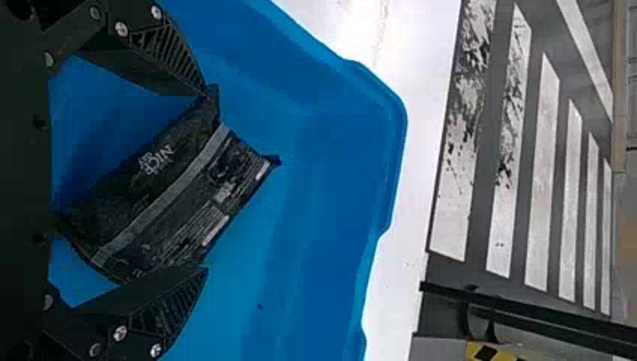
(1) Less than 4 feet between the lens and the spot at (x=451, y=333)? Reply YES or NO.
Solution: NO
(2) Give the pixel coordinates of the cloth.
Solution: This photo doesn't show any cloth.
